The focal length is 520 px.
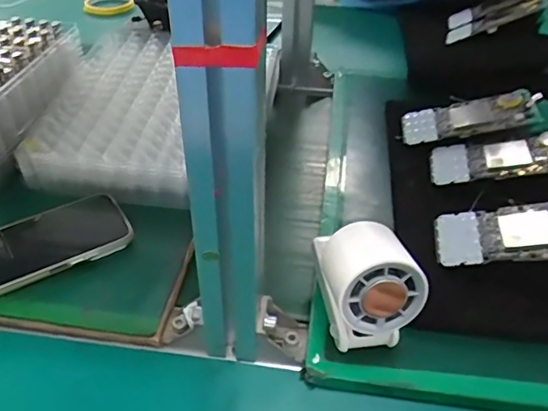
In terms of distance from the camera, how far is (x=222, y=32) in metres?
0.234

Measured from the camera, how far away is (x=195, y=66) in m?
0.248

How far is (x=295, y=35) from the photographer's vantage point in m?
0.700

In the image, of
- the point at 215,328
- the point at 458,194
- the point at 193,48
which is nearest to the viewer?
the point at 193,48

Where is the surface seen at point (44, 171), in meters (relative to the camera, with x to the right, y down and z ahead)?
(-0.231, -0.034, 0.522)

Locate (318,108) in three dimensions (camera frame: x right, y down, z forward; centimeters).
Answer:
(6.1, -13.5, 72.3)

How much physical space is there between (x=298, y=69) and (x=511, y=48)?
311 millimetres

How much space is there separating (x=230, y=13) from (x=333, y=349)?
26.3cm

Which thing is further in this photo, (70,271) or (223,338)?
(70,271)

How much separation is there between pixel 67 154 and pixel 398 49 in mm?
560

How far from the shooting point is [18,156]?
520 mm

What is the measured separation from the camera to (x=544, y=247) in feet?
1.422

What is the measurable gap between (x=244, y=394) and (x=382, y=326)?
11.7 cm

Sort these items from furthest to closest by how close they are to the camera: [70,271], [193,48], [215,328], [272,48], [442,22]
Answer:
[442,22] > [272,48] > [70,271] > [215,328] > [193,48]

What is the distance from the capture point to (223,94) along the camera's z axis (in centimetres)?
25.5

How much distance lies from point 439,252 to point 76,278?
32.5cm

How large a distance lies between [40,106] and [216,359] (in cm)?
37.4

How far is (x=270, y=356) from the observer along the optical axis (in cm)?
41.1

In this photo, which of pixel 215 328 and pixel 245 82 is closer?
pixel 245 82

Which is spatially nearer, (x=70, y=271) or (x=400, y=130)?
(x=70, y=271)

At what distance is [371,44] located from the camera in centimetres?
88.4

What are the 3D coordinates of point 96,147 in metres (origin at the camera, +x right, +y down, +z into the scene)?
(-0.180, -0.059, 0.526)

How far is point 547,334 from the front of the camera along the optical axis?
427 millimetres
